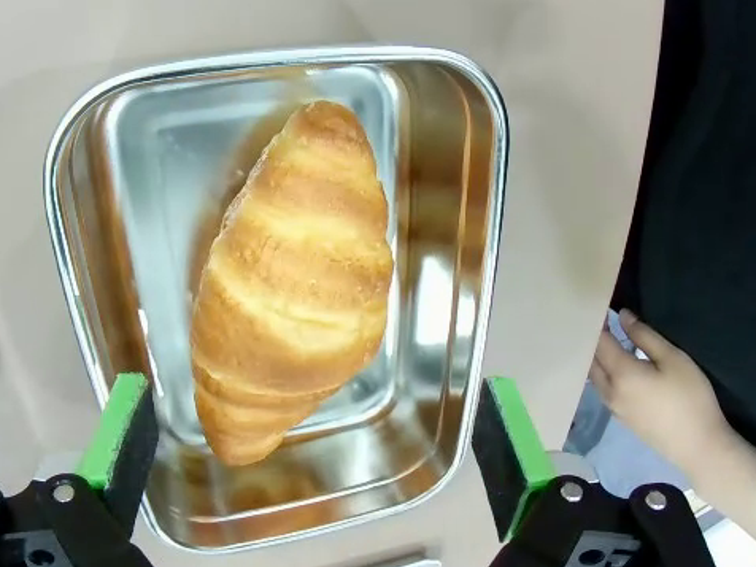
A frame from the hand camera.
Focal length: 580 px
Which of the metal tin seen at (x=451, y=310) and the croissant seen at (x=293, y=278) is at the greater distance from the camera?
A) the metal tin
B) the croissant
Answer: A
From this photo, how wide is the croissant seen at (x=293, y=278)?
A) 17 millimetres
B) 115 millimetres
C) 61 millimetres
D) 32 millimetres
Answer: C
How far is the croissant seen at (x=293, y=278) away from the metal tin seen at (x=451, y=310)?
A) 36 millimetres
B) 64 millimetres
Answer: B
